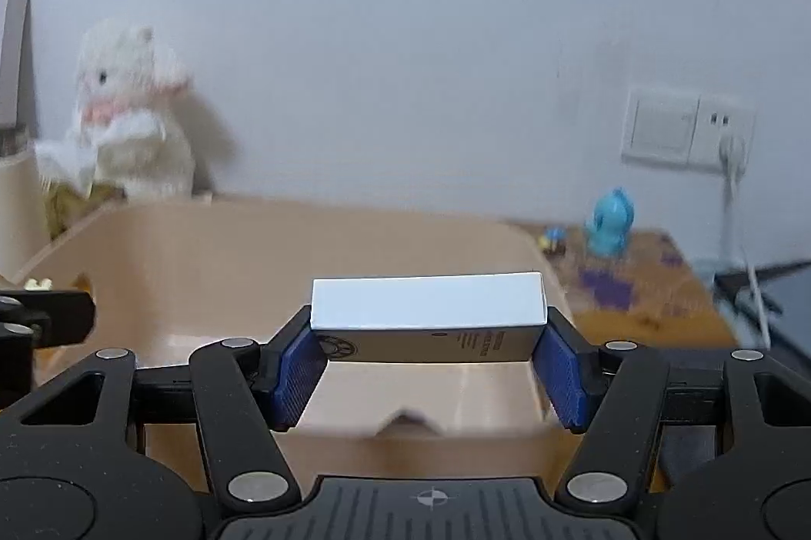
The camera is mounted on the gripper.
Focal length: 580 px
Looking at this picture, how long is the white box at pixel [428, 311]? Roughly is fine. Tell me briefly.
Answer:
Around 5 cm, longest side.
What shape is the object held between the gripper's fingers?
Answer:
It is a rectangular box.
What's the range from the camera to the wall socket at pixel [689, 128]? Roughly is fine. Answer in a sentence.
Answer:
Its depth is about 65 cm.
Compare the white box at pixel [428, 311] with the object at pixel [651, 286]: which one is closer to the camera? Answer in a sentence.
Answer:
The white box is in front.
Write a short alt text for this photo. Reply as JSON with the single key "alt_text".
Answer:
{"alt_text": "A black gripper with blue finger pads holds up an item, with a beige bin and a white stuffed animal behind it."}
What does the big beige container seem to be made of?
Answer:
It seems to be made of plastic.
